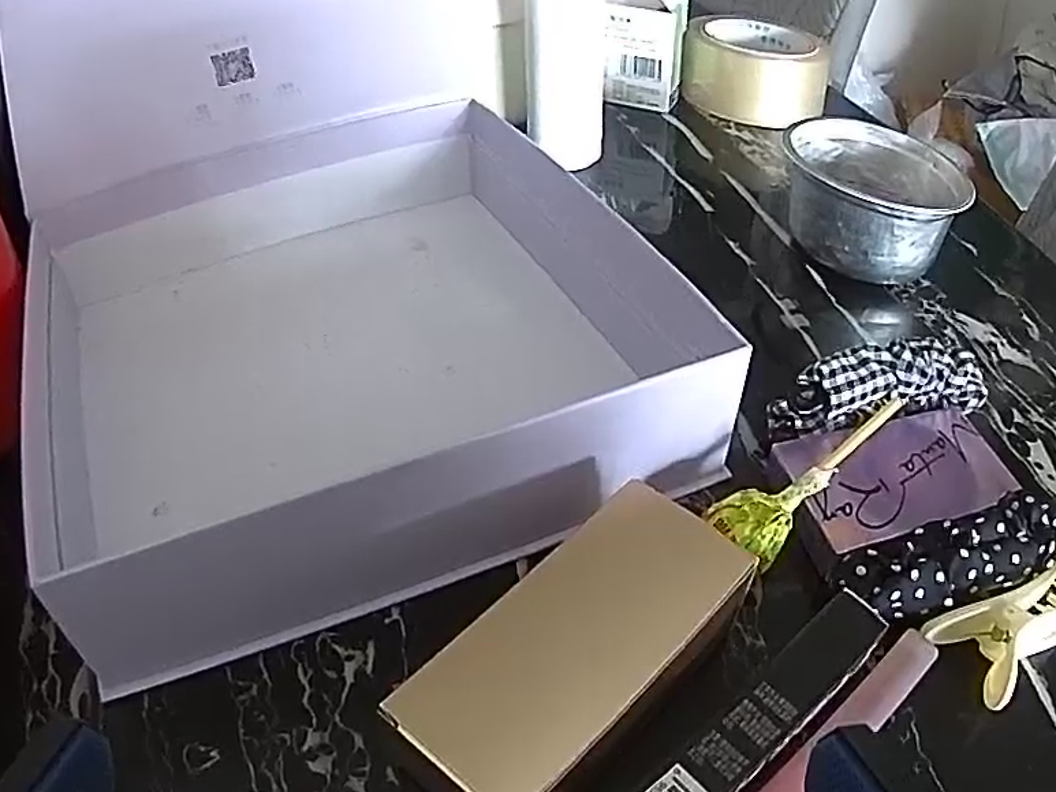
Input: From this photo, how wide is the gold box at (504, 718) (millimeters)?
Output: I'd put it at 46 mm.
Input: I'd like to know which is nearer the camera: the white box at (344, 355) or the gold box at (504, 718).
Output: Pretty sure it's the gold box.
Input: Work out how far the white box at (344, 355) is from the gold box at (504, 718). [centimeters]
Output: About 19.0 cm.
